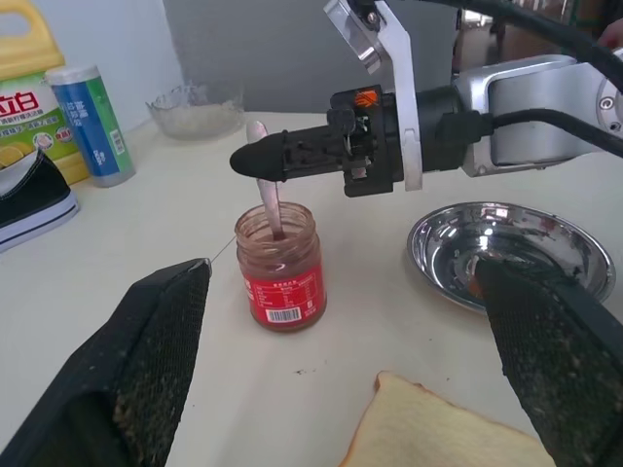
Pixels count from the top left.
camera to the spot at pixel (263, 368) longer than camera to the spot at pixel (589, 434)? yes
The jam at (281, 265) farther than the spot at pixel (536, 366) by? A rough figure will do. Just about 6 in.
Find the depth of the spot at pixel (606, 386). A rough figure will do. 2 in or so.
Which sits further from the lens, the spot at pixel (247, 328) or the spoon at (270, 199)? The spot at pixel (247, 328) is the farther one.
camera-to-spot at pixel (66, 102) minus camera-to-spot at pixel (316, 384)? A rough figure will do. by 8 in
